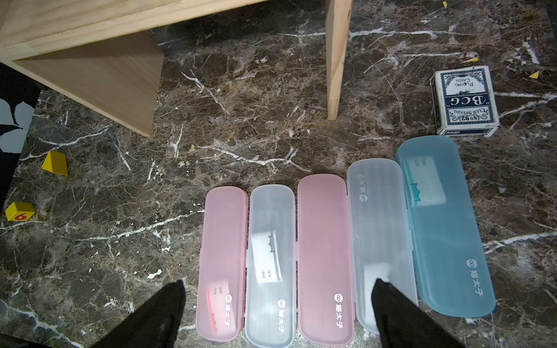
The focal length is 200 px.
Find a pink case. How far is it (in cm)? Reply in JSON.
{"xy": [221, 289], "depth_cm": 30.9}
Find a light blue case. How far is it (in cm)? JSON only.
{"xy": [455, 288], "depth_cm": 23.9}
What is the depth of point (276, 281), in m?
0.293
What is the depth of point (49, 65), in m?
0.262
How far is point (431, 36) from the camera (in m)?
0.330
